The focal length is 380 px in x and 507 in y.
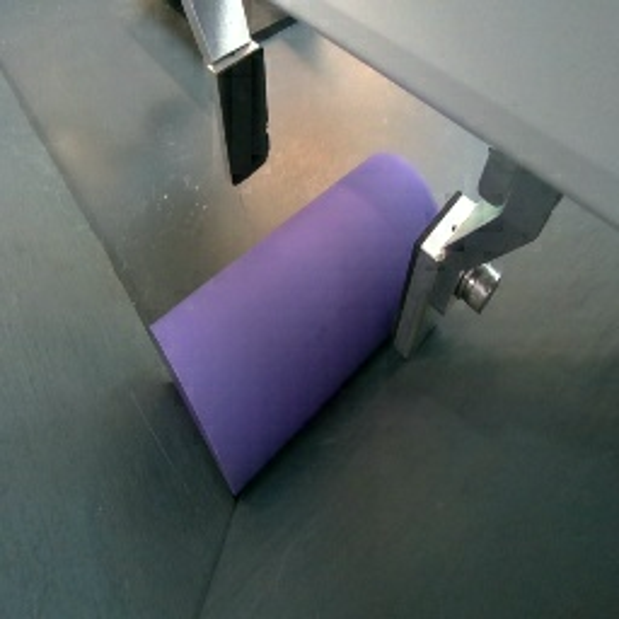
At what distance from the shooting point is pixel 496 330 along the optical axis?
0.167 meters

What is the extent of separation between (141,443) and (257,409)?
0.038 meters

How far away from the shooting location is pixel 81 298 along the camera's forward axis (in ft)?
0.475

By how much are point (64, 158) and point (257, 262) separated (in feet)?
0.568

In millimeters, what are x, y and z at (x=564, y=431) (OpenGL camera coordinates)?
(102, -36, -145)

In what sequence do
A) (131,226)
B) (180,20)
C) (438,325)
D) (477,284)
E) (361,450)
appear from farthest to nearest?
(180,20) → (131,226) → (438,325) → (361,450) → (477,284)

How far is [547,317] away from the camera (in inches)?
6.65

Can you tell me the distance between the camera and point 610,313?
17.0cm

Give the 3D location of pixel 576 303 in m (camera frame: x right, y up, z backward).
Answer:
(0.126, 0.002, -0.172)

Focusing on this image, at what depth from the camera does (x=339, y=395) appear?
0.153m

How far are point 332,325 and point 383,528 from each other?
0.057 meters

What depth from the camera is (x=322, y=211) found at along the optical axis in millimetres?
135

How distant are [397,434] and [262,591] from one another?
0.211 ft

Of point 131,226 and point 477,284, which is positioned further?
point 131,226

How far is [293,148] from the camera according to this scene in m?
0.227

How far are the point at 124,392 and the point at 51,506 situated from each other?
40 mm

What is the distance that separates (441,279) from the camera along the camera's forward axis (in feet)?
0.390

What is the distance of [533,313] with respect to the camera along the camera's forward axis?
170 millimetres

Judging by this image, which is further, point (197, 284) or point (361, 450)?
point (197, 284)

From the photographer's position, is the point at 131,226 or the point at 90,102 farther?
the point at 90,102

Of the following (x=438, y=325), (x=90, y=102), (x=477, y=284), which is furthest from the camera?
(x=90, y=102)

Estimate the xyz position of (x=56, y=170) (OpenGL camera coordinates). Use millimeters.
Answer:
(-132, 56, -201)
